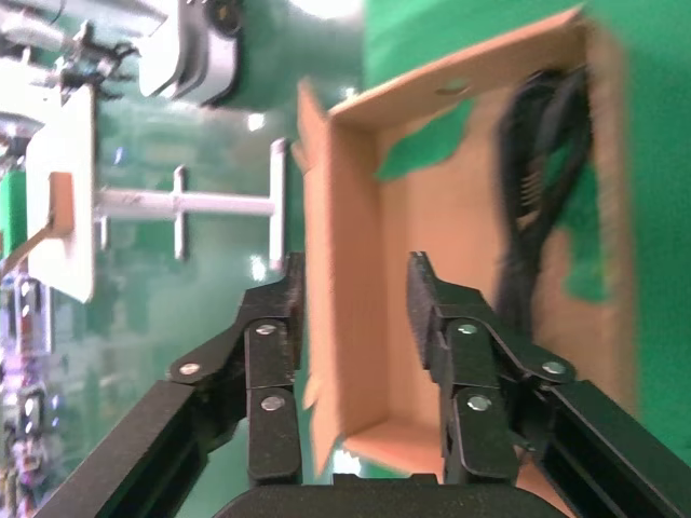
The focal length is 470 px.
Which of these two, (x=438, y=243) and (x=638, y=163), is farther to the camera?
(x=438, y=243)

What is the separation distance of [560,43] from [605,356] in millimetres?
163

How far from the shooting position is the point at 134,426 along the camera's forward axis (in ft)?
0.29

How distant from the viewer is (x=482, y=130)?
0.30 meters

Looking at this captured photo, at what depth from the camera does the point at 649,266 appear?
0.24 metres

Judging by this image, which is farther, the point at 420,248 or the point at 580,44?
the point at 420,248

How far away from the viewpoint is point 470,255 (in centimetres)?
31.0

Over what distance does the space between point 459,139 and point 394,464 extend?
0.691 feet

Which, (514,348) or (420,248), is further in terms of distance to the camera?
(420,248)

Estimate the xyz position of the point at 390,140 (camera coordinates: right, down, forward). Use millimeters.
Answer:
(33, -88, 353)

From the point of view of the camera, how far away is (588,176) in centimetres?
25.4

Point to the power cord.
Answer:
(540,183)

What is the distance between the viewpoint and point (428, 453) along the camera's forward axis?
0.29 meters

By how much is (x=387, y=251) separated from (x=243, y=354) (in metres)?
0.25

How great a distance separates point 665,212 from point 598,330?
68 mm

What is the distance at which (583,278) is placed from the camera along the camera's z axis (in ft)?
0.85

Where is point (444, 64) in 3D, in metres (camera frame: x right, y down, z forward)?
(0.056, -0.110, 0.268)

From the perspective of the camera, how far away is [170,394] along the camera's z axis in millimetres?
97
